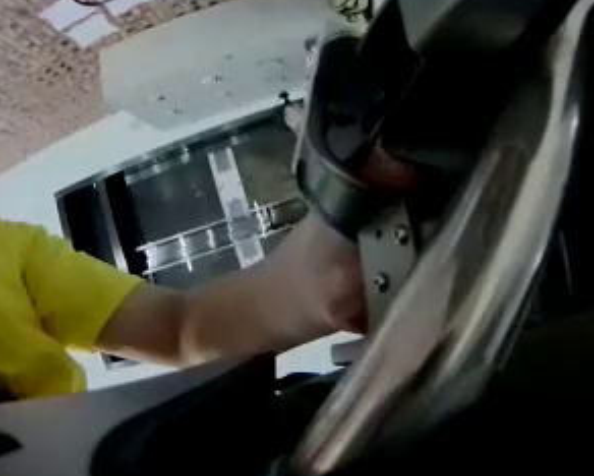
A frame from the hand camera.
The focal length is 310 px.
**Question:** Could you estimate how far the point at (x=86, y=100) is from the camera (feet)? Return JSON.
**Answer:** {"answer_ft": 7.8}

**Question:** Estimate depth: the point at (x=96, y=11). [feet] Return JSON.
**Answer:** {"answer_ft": 4.7}

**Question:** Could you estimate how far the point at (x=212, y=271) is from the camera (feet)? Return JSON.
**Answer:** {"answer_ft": 10.1}

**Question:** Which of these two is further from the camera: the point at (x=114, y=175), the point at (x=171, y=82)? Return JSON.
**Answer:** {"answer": "point at (x=114, y=175)"}

